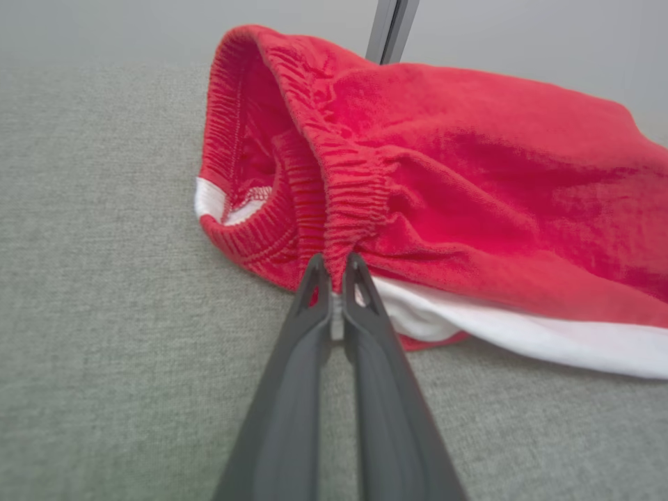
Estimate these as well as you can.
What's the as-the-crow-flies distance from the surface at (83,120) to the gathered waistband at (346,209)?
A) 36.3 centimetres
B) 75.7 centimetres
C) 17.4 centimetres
C) 17.4 centimetres
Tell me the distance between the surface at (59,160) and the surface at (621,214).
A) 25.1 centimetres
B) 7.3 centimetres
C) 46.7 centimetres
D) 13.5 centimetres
A) 25.1 centimetres
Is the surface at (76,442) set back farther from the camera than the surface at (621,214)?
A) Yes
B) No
B) No
